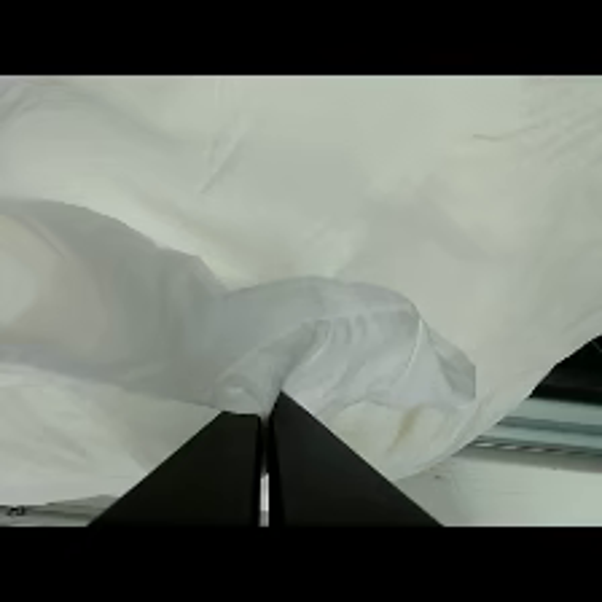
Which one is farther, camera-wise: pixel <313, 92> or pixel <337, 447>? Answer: pixel <313, 92>
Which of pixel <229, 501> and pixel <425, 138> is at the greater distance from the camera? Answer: pixel <425, 138>
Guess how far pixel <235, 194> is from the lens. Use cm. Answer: 30.9 centimetres
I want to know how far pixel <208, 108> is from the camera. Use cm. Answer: 29.3 centimetres
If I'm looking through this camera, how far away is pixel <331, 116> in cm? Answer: 29.6 centimetres
